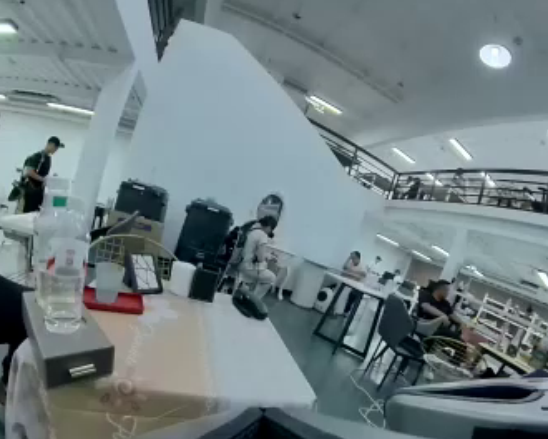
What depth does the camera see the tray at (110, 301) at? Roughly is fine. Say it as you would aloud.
Fifty-six centimetres
